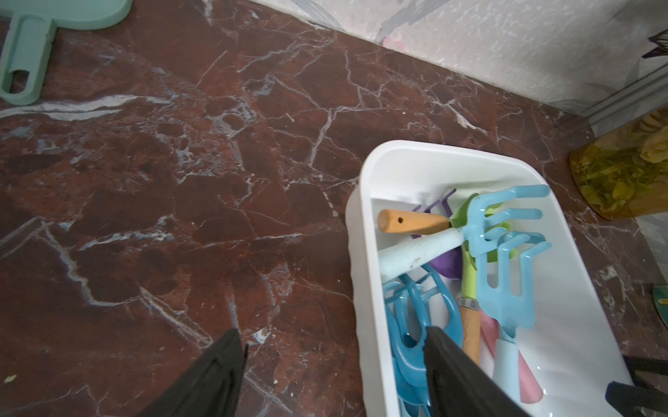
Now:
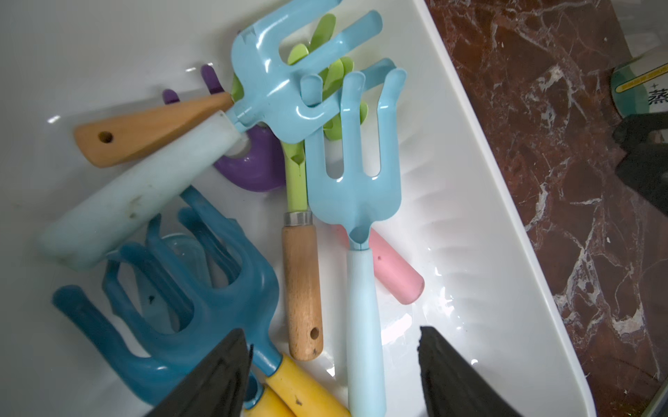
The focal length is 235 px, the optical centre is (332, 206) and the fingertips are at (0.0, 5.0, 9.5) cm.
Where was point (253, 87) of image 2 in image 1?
[470, 221]
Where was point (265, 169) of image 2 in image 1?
[449, 264]
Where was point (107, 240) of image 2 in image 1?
[398, 274]
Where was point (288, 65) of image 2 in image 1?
[484, 216]
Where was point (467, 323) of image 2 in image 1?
out of view
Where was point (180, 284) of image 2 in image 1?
[417, 316]
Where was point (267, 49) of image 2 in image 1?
[482, 206]
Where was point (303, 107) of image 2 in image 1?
[481, 239]
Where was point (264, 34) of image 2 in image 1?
[485, 200]
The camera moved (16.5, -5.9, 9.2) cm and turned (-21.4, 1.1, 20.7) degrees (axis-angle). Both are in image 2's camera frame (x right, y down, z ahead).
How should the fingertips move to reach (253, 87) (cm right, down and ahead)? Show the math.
Same point in image 1: (470, 221)
Lens distortion: small
Corrected for the turn = (470, 221) rotated by (21.4, -1.1, -20.7) degrees = (456, 78)
Parallax in x = 456 − 253 = 203 px
Pixels from centre = 456 − 332 = 124 px
Depth = (focal length × move right − pixels from centre × move ahead) / parallax = (235 × 16.5 − 124 × 9.2) / 203 = (3877.5 − 1140.8) / 203 = 2736.7 / 203 = 13.5 cm
Right of the camera ≈ -4.6 cm
Down from the camera ≈ -6.5 cm
Offset = (right, down, depth) − fingertips = (-4.6, -6.5, 13.5) − (0.0, 5.0, 9.5) = (-4.6, -11.5, 4.0) cm
Between the fingers? no
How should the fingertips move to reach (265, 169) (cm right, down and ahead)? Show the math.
Same point in image 1: (449, 264)
Lens distortion: small
Corrected for the turn = (449, 264) rotated by (21.4, -1.1, -20.7) degrees = (442, 132)
Parallax in x = 442 − 265 = 177 px
Pixels from centre = 442 − 332 = 110 px
Depth = (focal length × move right − pixels from centre × move ahead) / parallax = (235 × 16.5 − 110 × 9.2) / 177 = (3877.5 − 1012) / 177 = 2865.5 / 177 = 16.2 cm
Right of the camera ≈ -4.6 cm
Down from the camera ≈ -2.4 cm
Offset = (right, down, depth) − fingertips = (-4.6, -2.4, 16.2) − (0.0, 5.0, 9.5) = (-4.6, -7.4, 6.7) cm
Between the fingers? no
